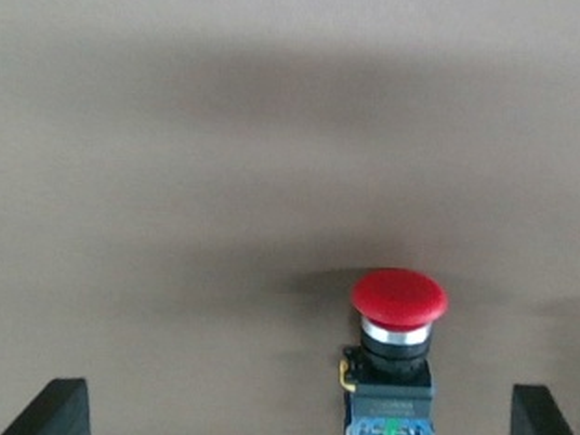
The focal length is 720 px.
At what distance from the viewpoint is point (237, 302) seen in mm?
318

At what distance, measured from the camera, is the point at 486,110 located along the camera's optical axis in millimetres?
285

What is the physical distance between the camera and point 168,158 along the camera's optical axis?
0.978 feet

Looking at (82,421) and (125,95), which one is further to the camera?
(125,95)

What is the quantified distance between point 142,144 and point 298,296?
9.2 centimetres

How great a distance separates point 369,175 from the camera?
297mm

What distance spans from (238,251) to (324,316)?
47 mm

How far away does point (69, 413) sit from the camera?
0.488 ft

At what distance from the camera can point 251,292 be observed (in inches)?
12.44

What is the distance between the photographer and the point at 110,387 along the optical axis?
1.094ft

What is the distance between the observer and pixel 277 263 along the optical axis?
311 mm

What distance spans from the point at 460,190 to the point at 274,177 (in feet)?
0.254

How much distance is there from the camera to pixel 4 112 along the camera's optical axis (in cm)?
29.5

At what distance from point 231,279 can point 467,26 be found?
0.144 metres

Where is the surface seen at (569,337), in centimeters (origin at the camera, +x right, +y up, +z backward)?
(12.4, -5.3, -31.7)

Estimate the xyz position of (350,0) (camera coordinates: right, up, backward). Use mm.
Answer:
(24, 85, -273)

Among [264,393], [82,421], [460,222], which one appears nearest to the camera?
[82,421]

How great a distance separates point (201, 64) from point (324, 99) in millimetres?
51

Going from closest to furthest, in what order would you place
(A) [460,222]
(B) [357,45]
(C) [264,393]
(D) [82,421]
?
(D) [82,421] < (B) [357,45] < (A) [460,222] < (C) [264,393]

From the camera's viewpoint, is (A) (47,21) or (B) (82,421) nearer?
(B) (82,421)

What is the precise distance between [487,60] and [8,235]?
210 mm

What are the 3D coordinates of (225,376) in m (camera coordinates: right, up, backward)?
(-0.027, -0.069, -0.330)
